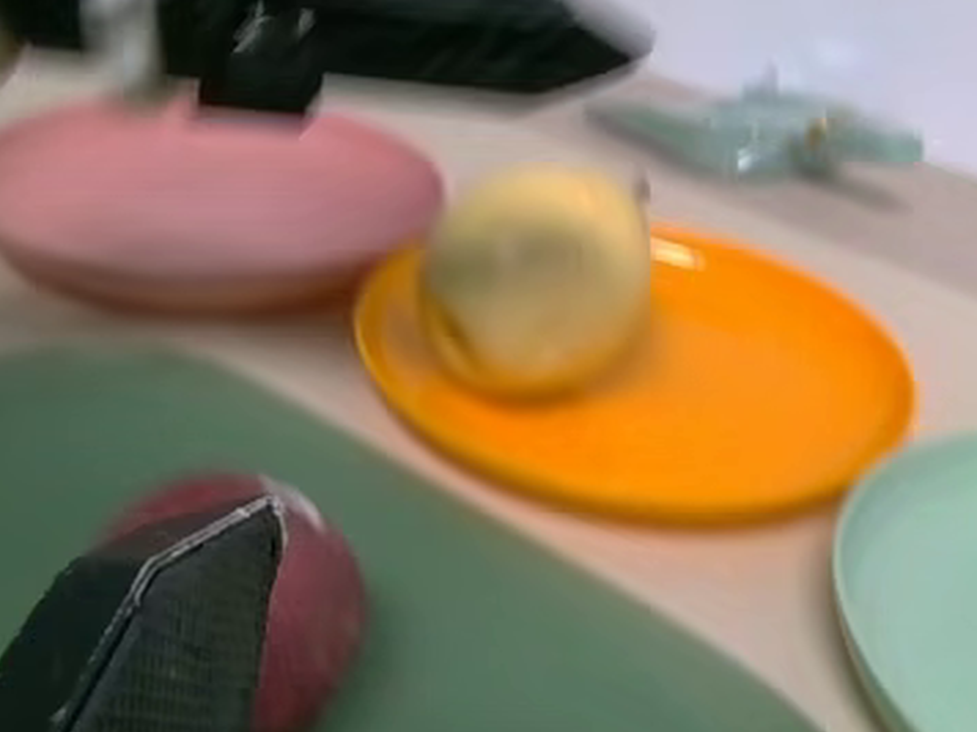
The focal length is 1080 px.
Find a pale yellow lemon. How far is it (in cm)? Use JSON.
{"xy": [533, 278], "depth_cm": 32.7}
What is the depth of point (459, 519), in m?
0.309
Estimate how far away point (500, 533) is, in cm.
30.6
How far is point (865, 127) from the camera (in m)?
0.578
